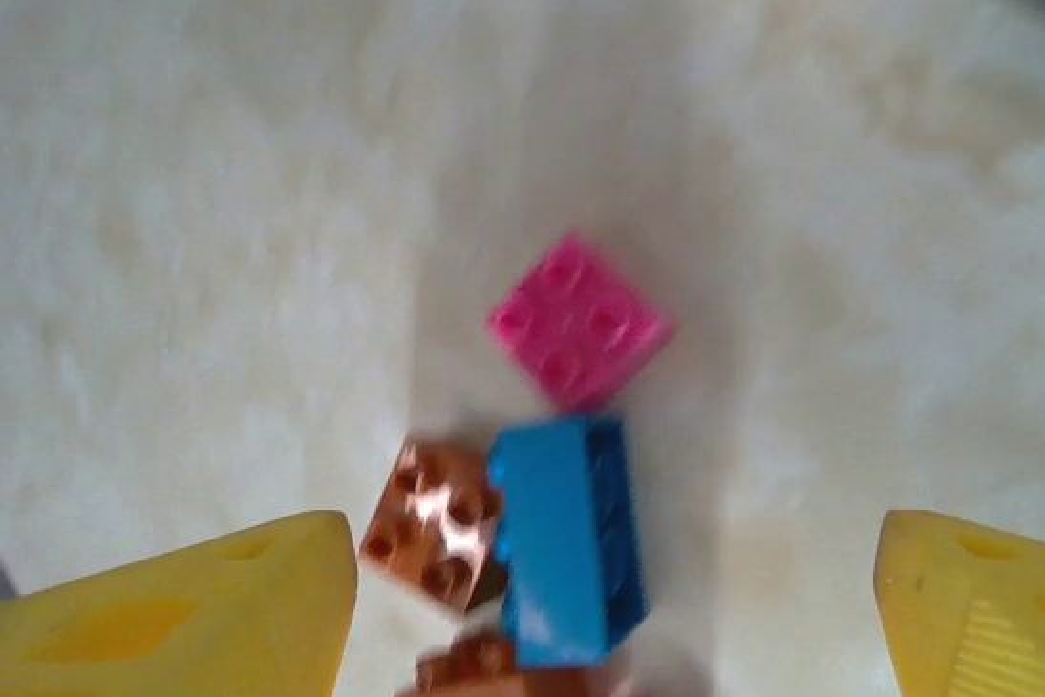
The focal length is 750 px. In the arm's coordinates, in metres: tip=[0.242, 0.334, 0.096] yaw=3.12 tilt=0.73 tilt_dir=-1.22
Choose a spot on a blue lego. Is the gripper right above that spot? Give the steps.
Blue lego: at (566, 535)
Where the gripper would land: (732, 495)
Gap right in the picture ≈ -0.029 m
Gap up in the picture ≈ -0.006 m
Picture right, in the arm's axes = (cos(yaw), sin(yaw)) = (cos(3.12), sin(3.12)) = (-1.000, 0.022)
Picture up, in the arm's axes = (-sin(yaw), cos(yaw)) = (-0.022, -1.000)
Move = gap right × picture right + gap up × picture up = -0.029 × (-1.000, 0.022) + (-0.006) × (-0.022, -1.000) = (0.029, 0.005) m
Goal = tip + move = (0.242, 0.334) + (0.029, 0.005) = (0.271, 0.339) m
Distance to move = √(0.029² + 0.005²) = 0.029 m
Lined up (within 0.02 m)? 0.029 ≥ 0.02, so no
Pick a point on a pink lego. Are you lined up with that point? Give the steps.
Pink lego: at (579, 329)
Where the gripper would land: (732, 495)
Gap right in the picture ≈ -0.030 m
Gap up in the picture ≈ 0.037 m
Picture right, in the arm's axes = (cos(yaw), sin(yaw)) = (cos(3.12), sin(3.12)) = (-1.000, 0.022)
Picture up, in the arm's axes = (-sin(yaw), cos(yaw)) = (-0.022, -1.000)
Move = gap right × picture right + gap up × picture up = -0.030 × (-1.000, 0.022) + 0.037 × (-0.022, -1.000) = (0.029, -0.038) m
Goal = tip + move = (0.242, 0.334) + (0.029, -0.038) = (0.271, 0.296) m
Distance to move = √(0.029² + (-0.038)²) = 0.048 m
Lined up (within 0.02 m)? 0.048 ≥ 0.02, so no
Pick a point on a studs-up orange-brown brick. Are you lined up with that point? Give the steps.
Studs-up orange-brown brick: at (430, 533)
Where the gripper would land: (732, 495)
Gap right in the picture ≈ -0.066 m
Gap up in the picture ≈ -0.008 m
Picture right, in the arm's axes = (cos(yaw), sin(yaw)) = (cos(3.12), sin(3.12)) = (-1.000, 0.022)
Picture up, in the arm's axes = (-sin(yaw), cos(yaw)) = (-0.022, -1.000)
Move = gap right × picture right + gap up × picture up = -0.066 × (-1.000, 0.022) + (-0.008) × (-0.022, -1.000) = (0.066, 0.007) m
Goal = tip + move = (0.242, 0.334) + (0.066, 0.007) = (0.308, 0.341) m
Distance to move = √(0.066² + 0.007²) = 0.066 m
Lined up (within 0.02 m)? 0.066 ≥ 0.02, so no
